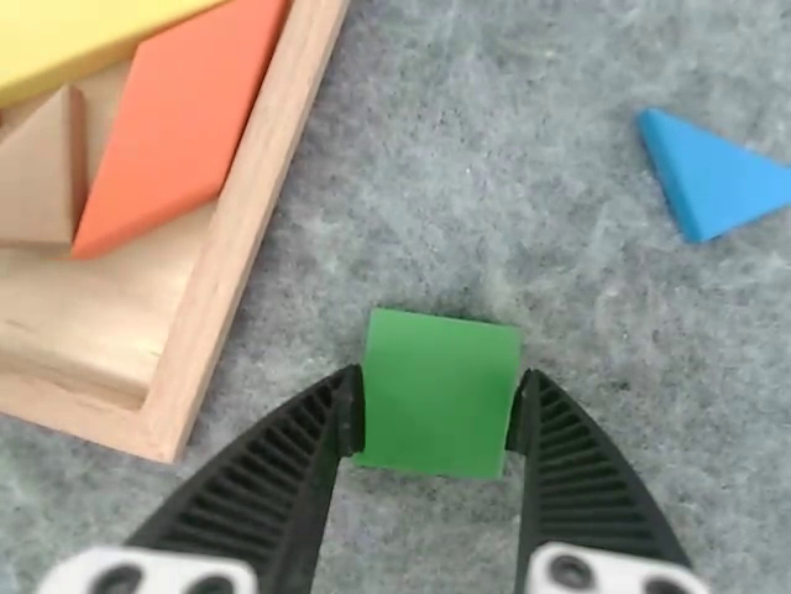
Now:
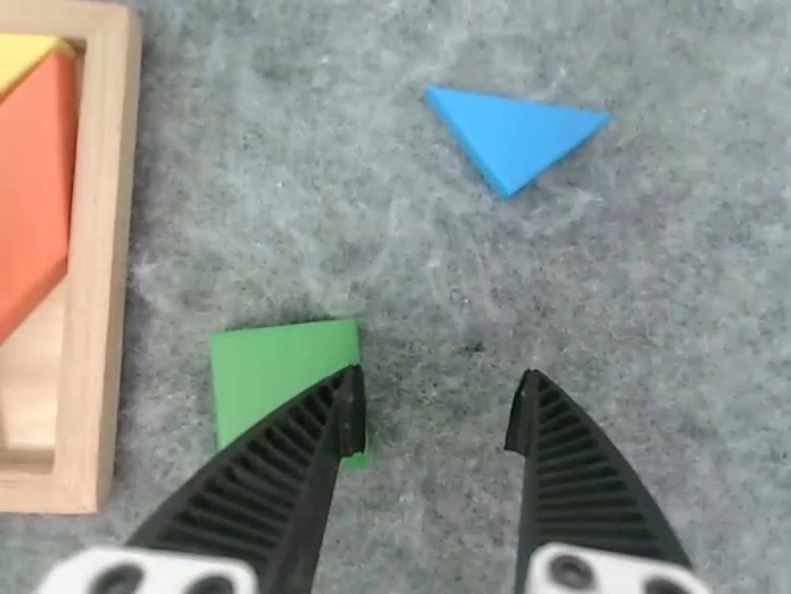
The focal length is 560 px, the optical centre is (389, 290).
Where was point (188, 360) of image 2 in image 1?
[333, 327]
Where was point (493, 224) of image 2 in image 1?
[671, 264]
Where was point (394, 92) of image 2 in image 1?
[607, 104]
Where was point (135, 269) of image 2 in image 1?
[302, 221]
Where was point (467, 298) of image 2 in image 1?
[627, 334]
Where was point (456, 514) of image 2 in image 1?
hidden
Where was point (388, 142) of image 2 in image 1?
[586, 155]
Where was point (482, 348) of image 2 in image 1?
[628, 387]
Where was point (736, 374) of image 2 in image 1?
out of view
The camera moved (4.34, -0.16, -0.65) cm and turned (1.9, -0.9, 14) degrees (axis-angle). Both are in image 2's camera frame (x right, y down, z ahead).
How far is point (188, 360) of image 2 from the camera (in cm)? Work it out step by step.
Match in image 1: (333, 327)
Lens distortion: small
Without the rotation = (333, 327) rotated by (-1.9, 0.9, -14) degrees = (355, 357)
Shift in x = 355 − 188 = 167 px
Pixels from centre = 355 − 389 = -34 px
Depth = (focal length × move right − pixels from centre × move ahead) ÷ shift = (560 × 4.34 − (-34) × (-0.65)) ÷ 167 = (2430.4 − 22.1) ÷ 167 = 2408.3 ÷ 167 = 14.4 cm
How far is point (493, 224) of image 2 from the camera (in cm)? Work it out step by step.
Match in image 1: (671, 264)
Lens distortion: small
Without the rotation = (671, 264) rotated by (-1.9, 0.9, -14) degrees = (669, 213)
Shift in x = 669 − 493 = 176 px
Pixels from centre = 669 − 389 = 280 px
Depth = (focal length × move right − pixels from centre × move ahead) ÷ shift = (560 × 4.34 − 280 × (-0.65)) ÷ 176 = (2430.4 − (-182)) ÷ 176 = 2612.4 ÷ 176 = 14.8 cm
